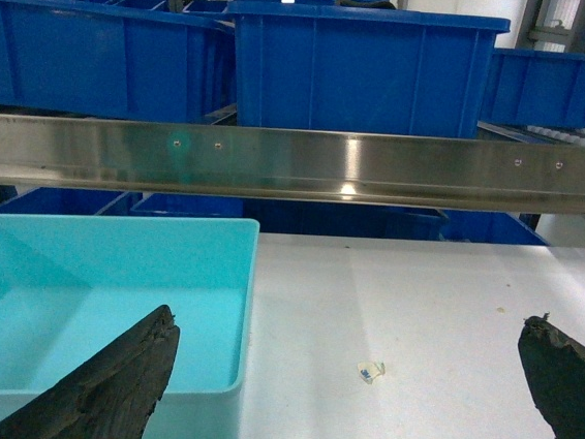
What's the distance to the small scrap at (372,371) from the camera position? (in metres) 0.423 metres
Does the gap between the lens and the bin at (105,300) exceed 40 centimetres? yes
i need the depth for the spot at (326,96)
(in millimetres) 552 millimetres
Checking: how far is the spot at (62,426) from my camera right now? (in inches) 2.5 inches
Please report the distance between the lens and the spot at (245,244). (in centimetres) 49.7 centimetres
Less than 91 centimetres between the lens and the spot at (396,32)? yes
